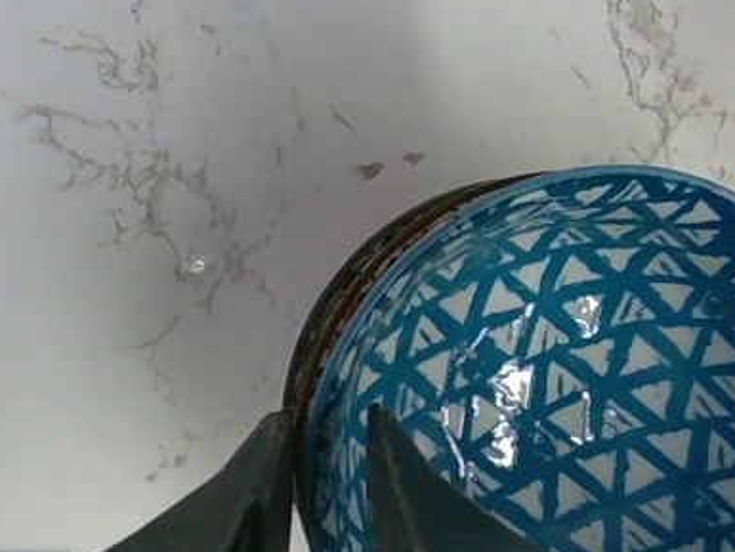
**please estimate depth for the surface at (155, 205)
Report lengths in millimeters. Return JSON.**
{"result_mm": 218}

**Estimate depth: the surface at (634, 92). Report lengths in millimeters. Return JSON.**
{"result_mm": 236}

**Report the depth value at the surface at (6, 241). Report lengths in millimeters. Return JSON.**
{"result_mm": 213}

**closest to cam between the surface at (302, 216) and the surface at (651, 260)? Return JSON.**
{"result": "surface at (651, 260)"}

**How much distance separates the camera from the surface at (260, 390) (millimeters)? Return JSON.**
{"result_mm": 227}

